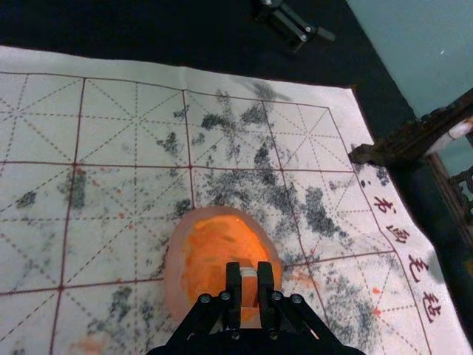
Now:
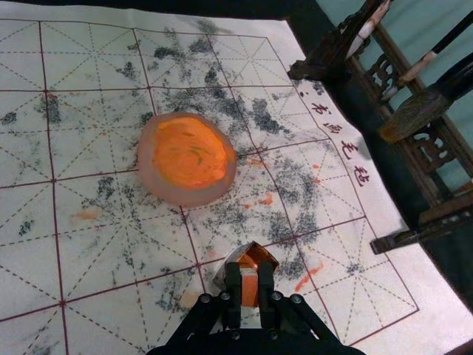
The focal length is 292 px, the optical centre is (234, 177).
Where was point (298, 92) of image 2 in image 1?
[360, 180]
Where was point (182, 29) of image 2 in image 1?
[237, 93]
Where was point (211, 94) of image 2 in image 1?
[259, 178]
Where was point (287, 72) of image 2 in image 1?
[348, 154]
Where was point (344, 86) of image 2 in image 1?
[413, 176]
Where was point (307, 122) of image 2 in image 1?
[368, 223]
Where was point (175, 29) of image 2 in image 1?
[229, 93]
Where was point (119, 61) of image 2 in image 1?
[162, 130]
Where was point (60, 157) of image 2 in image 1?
[74, 255]
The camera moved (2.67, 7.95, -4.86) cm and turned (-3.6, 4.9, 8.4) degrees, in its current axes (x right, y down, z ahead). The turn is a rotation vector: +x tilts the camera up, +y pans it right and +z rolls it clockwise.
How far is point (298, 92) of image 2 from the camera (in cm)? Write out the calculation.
Same point in image 1: (360, 180)
Lens distortion: small
With the camera's turn undone = (360, 180) rotated by (3.6, -4.9, -8.4) degrees = (330, 146)
Disparity in y = 146 − 92 = 54 px
Pixels from centre = 146 − 177 = -31 px
Depth = (focal length × move down − pixels from centre × move ahead) ÷ disparity = (292 × 7.95 − (-31) × (-4.86)) ÷ 54 = (2321.4 − 150.66) ÷ 54 = 2170.74 ÷ 54 = 40.2 cm
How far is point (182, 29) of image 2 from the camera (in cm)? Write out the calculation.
Same point in image 1: (237, 93)
Lens distortion: small
With the camera's turn undone = (237, 93) rotated by (3.6, -4.9, -8.4) degrees = (198, 75)
Disparity in y = 75 − 29 = 46 px
Pixels from centre = 75 − 177 = -102 px
Depth = (focal length × move down − pixels from centre × move ahead) ÷ disparity = (292 × 7.95 − (-102) × (-4.86)) ÷ 46 = (2321.4 − 495.72) ÷ 46 = 1825.68 ÷ 46 = 39.7 cm
